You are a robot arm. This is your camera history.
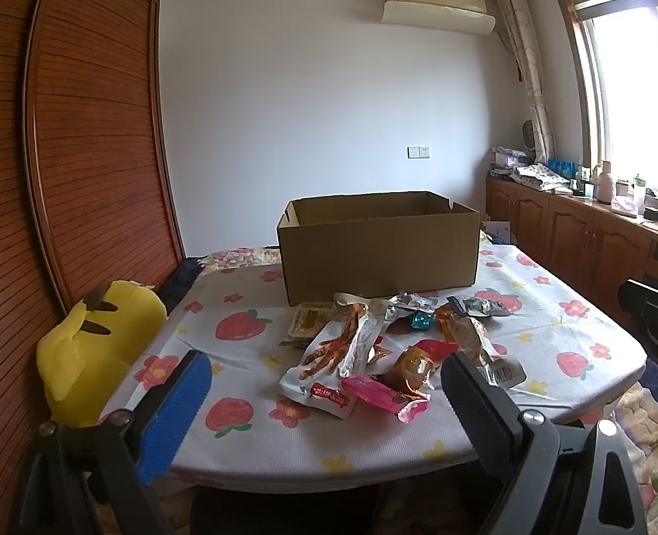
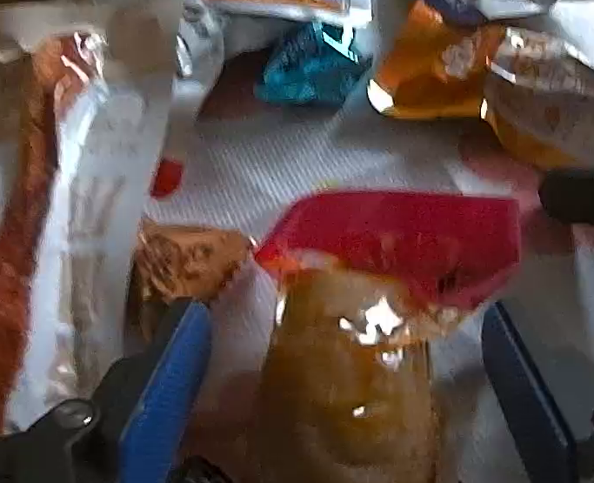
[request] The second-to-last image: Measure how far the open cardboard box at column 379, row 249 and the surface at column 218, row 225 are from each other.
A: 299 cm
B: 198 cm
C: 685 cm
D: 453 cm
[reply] B
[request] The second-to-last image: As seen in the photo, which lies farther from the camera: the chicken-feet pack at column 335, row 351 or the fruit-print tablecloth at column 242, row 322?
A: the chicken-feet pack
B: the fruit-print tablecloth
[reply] B
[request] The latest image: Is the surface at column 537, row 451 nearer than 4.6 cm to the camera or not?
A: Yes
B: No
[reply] B
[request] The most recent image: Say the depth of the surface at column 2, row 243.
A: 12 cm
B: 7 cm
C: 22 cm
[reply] A
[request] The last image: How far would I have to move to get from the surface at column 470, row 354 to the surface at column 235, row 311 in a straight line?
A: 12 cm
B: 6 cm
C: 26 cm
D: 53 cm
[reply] B
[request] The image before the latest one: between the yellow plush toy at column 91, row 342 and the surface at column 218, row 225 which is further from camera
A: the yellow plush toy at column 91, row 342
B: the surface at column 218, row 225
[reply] B
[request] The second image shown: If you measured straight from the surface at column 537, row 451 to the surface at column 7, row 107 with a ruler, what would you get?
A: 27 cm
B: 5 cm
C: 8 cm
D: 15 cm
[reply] D
